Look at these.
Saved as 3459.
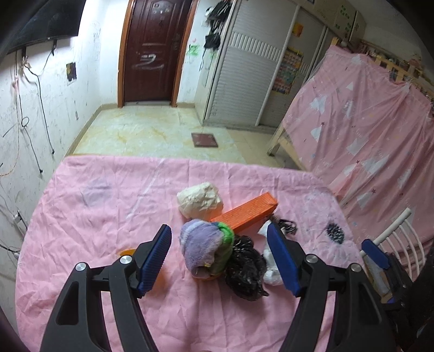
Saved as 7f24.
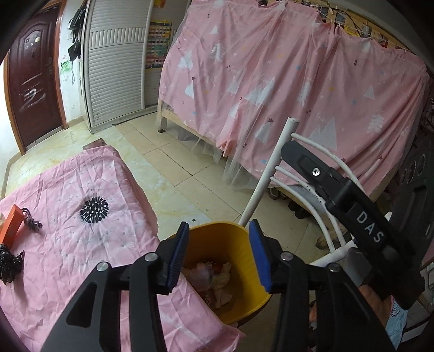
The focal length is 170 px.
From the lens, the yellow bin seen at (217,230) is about 36.2 cm away.
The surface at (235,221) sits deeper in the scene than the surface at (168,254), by 101.3 cm.
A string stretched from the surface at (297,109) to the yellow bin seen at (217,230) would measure 87.8 cm.
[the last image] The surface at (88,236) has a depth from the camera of 16.2 cm.
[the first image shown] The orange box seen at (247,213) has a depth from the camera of 19.4 cm.
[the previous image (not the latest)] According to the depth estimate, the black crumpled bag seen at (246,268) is 13.2 cm from the camera.
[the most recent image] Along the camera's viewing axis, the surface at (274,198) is 128.3 cm out.
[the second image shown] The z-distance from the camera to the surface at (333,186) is 7.1 cm.
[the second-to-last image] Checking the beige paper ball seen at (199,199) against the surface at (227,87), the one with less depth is the beige paper ball seen at (199,199).
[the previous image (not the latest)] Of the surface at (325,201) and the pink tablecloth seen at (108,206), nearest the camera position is the pink tablecloth seen at (108,206).
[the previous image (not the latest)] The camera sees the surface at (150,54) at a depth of 154.5 cm.
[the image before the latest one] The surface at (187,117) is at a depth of 200.5 cm.
